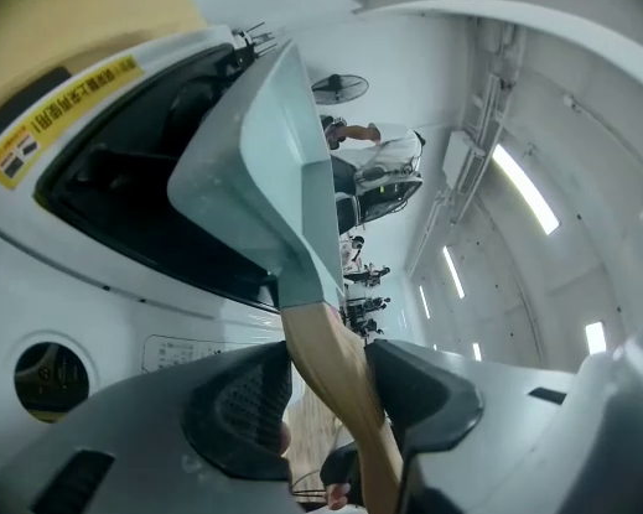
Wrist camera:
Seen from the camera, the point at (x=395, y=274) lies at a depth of 6.0 m.
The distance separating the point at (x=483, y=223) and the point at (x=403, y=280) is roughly 3.3 m.
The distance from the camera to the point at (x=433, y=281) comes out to 5.8 m.
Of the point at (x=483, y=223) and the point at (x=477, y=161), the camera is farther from the point at (x=483, y=223).
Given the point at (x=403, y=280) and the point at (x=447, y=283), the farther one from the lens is the point at (x=403, y=280).
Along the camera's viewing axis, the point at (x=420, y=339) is 5.2 m out.
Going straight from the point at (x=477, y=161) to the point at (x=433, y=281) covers 4.6 m.
